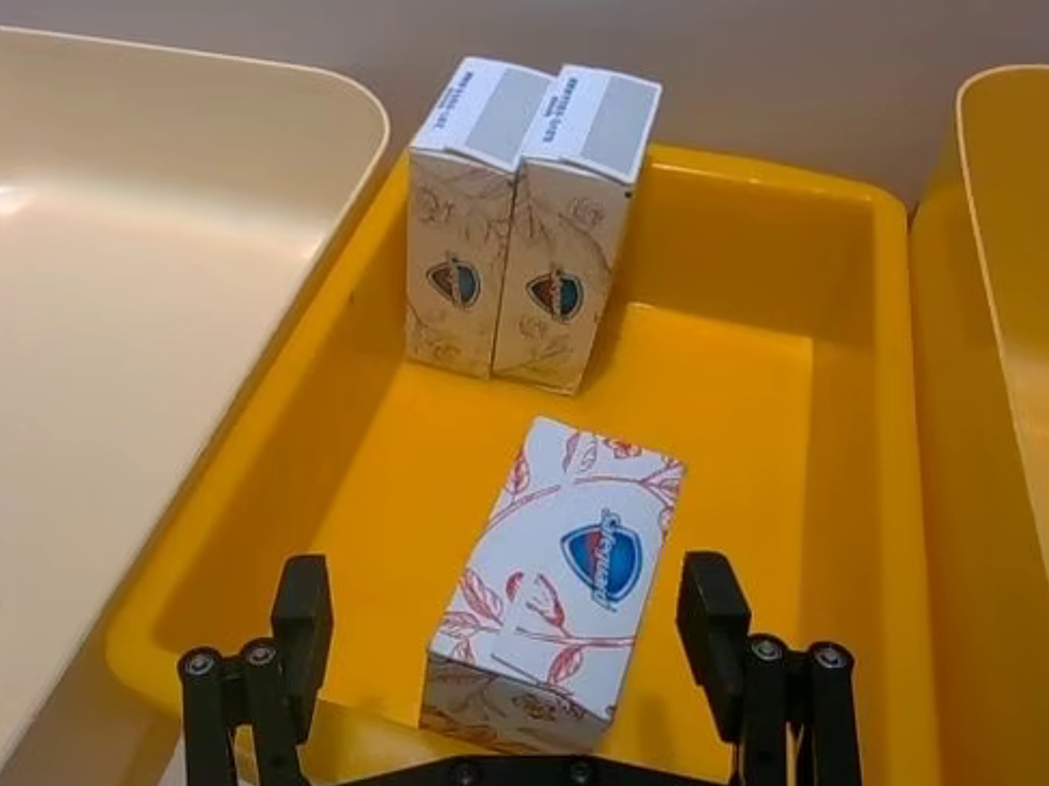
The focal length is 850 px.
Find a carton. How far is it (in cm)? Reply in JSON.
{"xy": [586, 141], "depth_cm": 25.7}
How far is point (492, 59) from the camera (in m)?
0.319
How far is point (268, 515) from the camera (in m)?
0.240
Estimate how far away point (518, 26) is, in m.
0.307
